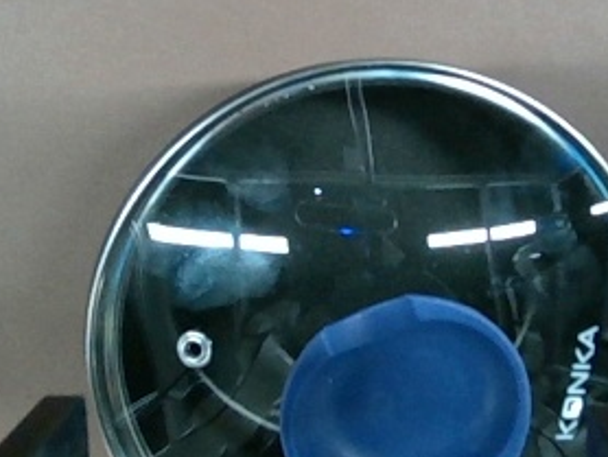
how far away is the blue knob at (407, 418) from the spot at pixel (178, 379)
7.5 cm
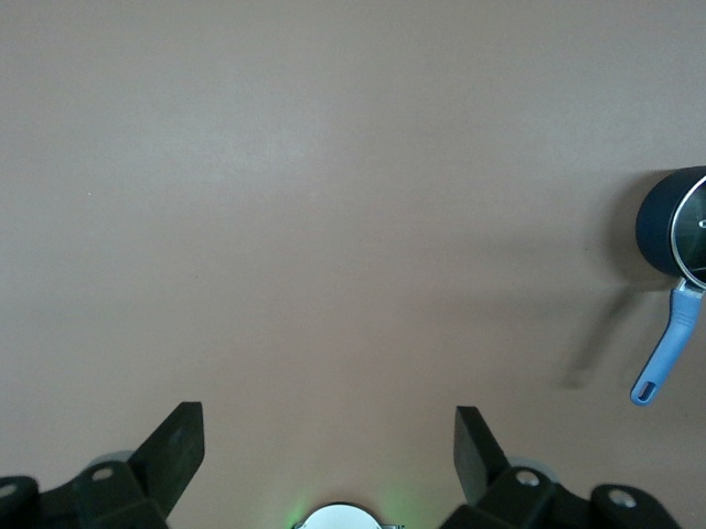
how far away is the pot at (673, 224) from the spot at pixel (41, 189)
90.4 cm
